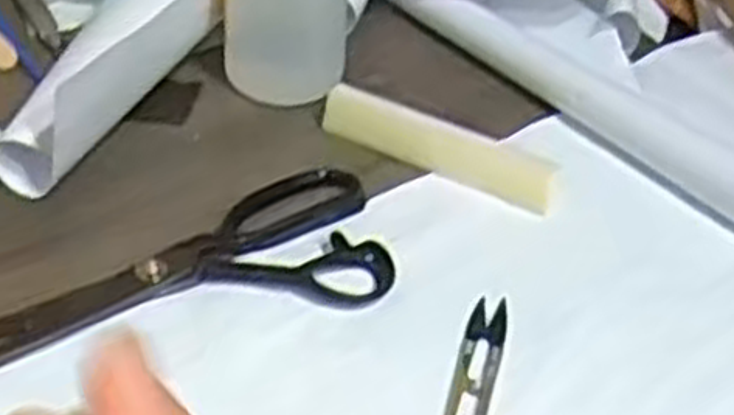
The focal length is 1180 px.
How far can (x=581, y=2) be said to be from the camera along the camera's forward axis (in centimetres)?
77.9

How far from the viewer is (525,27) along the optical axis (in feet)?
2.569

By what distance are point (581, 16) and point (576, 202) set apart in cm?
14.9

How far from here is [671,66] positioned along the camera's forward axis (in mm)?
771

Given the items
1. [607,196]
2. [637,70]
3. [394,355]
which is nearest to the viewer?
[394,355]

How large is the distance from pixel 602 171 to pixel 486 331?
0.152 meters

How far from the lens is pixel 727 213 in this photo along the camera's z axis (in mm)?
685

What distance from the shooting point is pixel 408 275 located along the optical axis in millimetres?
637

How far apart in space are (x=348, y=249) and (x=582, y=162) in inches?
6.57

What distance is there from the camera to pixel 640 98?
0.751 meters

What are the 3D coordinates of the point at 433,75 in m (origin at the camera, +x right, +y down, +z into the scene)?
(0.045, -0.089, 0.798)

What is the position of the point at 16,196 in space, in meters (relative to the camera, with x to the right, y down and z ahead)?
(-0.198, -0.006, 0.668)

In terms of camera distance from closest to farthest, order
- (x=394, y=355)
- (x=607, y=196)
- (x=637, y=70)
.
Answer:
(x=394, y=355) < (x=607, y=196) < (x=637, y=70)

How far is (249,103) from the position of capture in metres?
0.744

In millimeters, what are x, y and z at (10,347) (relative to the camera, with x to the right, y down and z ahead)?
(-175, 69, 581)

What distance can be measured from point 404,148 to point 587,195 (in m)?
0.112

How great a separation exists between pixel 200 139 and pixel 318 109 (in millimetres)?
75

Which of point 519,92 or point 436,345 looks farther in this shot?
point 519,92

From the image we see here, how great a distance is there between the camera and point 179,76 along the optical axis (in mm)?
756

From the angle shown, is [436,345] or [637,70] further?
[637,70]

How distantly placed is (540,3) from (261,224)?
0.843 ft

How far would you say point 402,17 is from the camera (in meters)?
0.817

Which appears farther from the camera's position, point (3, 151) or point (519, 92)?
point (519, 92)
